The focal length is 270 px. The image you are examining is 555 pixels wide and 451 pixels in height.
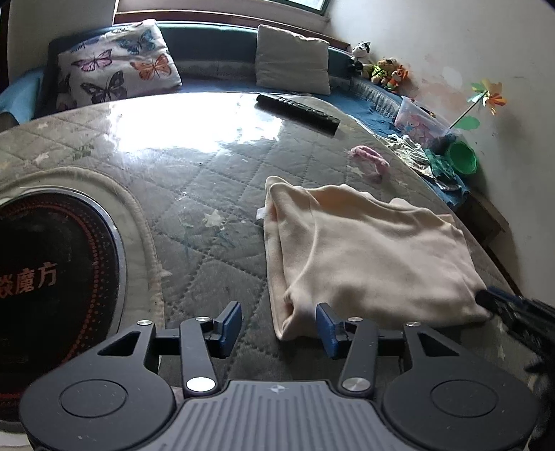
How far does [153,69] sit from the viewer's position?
1.10 meters

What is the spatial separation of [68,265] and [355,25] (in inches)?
113.01

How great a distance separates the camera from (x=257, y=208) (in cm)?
26.7

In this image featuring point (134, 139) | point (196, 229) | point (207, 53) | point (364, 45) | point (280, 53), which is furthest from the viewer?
point (364, 45)

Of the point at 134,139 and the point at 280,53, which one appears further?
the point at 280,53

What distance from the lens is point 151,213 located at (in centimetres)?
22.7

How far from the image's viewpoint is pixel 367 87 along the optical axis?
6.177 ft

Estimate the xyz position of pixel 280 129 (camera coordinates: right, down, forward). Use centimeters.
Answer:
(0.5, -15.7, 41.4)

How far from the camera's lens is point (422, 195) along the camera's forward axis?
0.40 meters

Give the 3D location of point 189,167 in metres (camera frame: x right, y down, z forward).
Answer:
(-0.099, -0.067, 0.286)

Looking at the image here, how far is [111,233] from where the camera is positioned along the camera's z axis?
20.1 cm

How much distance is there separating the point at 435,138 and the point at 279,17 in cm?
188.0

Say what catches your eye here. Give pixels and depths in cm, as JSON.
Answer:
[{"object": "black remote", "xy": [297, 111], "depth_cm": 46.7}, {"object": "quilted table cover", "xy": [192, 192], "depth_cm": 26.0}, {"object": "cream garment", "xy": [367, 250], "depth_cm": 22.7}]

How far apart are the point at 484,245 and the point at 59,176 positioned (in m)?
1.96

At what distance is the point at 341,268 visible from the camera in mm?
203

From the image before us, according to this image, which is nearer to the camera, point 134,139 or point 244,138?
point 134,139

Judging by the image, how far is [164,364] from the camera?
14.1 cm

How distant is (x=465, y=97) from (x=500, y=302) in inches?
73.66
